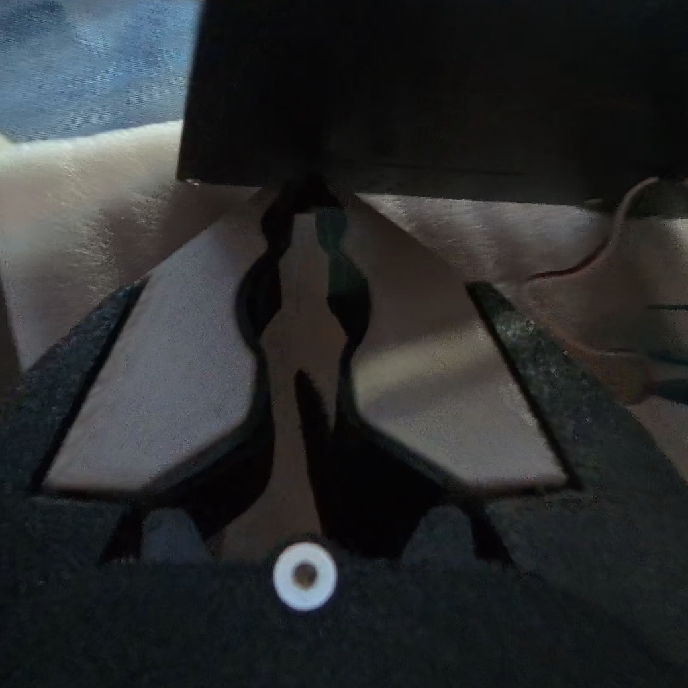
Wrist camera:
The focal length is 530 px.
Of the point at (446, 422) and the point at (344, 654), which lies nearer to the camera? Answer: The point at (344, 654) is nearer.
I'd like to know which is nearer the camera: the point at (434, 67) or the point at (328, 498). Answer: The point at (434, 67) is the nearer one.
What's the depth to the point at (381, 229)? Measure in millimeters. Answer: The point at (381, 229) sits about 108 millimeters away.
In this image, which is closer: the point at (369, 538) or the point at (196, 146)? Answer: The point at (196, 146) is nearer.
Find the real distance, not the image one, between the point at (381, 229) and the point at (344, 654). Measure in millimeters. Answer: Roughly 75 millimeters.
